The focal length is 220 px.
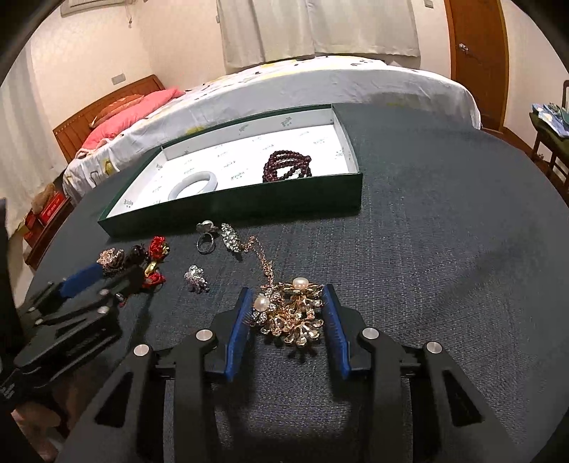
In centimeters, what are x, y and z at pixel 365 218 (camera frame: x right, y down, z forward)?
(6.2, -1.6, 16.8)

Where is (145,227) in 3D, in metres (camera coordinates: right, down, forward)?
(-0.165, -0.013, 0.212)

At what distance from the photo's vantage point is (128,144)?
2.070ft

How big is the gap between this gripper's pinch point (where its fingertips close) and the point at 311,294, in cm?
1.5

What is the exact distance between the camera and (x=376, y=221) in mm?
163

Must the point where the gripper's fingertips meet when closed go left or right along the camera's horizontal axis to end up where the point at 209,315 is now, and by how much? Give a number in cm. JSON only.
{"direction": "left", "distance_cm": 5.6}

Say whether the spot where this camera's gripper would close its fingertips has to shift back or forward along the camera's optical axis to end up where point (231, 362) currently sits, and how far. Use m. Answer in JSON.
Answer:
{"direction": "back", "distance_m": 0.065}

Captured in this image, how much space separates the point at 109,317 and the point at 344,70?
0.605 m

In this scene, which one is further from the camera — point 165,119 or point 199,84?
point 199,84

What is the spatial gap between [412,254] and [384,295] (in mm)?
40

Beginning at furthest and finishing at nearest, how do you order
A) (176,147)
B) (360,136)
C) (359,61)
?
(359,61) > (176,147) > (360,136)

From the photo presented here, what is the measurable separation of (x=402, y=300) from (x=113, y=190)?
0.552 m

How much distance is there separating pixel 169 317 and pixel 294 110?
1.044 ft

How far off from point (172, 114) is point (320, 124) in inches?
21.32

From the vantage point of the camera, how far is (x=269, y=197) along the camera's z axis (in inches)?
6.82

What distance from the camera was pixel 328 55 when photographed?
1.274m

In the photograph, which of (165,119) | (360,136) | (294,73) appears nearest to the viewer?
(360,136)

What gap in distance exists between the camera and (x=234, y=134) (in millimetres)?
329

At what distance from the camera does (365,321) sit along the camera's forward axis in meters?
0.115

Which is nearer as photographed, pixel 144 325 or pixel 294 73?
pixel 144 325

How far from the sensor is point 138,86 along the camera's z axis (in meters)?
1.323

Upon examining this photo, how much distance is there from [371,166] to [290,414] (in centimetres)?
23.1

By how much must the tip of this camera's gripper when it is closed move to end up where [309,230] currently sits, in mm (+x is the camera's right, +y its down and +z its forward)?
(16, -43, 42)

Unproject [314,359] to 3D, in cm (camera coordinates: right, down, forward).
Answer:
(1.5, 6.7, 10.7)

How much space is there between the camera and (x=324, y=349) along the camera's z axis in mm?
109

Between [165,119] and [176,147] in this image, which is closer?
[176,147]

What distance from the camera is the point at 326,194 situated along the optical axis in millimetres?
167
